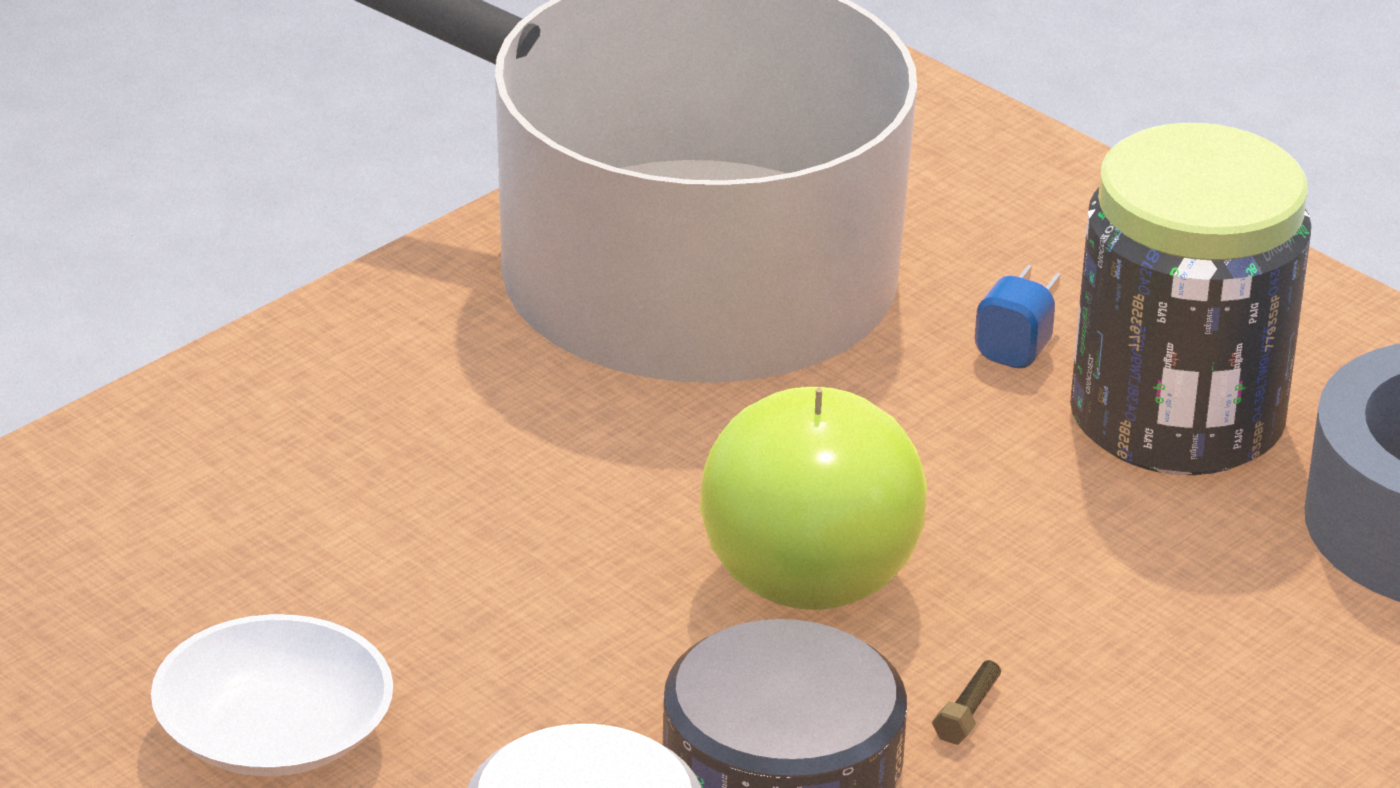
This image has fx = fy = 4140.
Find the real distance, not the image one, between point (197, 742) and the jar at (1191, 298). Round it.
approx. 0.4 m
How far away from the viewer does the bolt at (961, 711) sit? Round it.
approx. 1.5 m
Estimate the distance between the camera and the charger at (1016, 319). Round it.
approx. 1.7 m
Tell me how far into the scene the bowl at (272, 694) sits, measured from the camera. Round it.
approx. 1.5 m
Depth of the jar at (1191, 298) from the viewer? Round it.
approx. 1.6 m
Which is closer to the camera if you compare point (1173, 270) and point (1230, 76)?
point (1173, 270)
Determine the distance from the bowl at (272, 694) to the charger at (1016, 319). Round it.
approx. 0.4 m
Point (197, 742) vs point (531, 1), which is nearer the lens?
point (197, 742)
